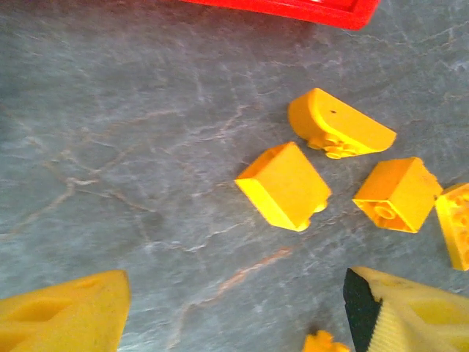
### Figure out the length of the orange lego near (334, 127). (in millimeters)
Approx. 61 millimeters

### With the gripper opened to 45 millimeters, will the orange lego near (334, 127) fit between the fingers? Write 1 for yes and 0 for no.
1

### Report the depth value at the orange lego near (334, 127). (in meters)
Approx. 0.167 meters

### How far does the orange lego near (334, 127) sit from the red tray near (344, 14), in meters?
Approx. 0.070 meters

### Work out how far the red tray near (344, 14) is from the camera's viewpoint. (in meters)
Approx. 0.171 meters

